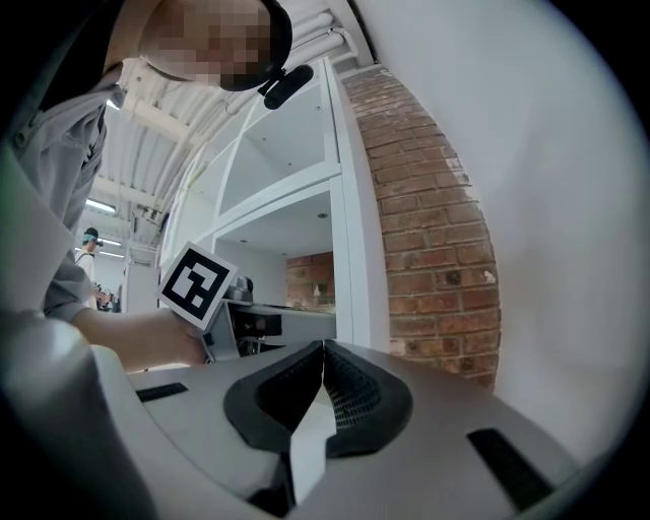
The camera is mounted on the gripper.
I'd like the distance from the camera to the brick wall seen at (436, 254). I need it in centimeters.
35.5 centimeters.
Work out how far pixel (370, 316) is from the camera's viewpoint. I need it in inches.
4.8 inches.
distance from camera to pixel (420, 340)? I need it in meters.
0.335 meters.
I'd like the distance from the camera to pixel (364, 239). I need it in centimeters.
13.6 centimeters.
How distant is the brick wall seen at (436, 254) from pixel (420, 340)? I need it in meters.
0.230 meters.
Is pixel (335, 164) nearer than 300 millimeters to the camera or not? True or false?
True.
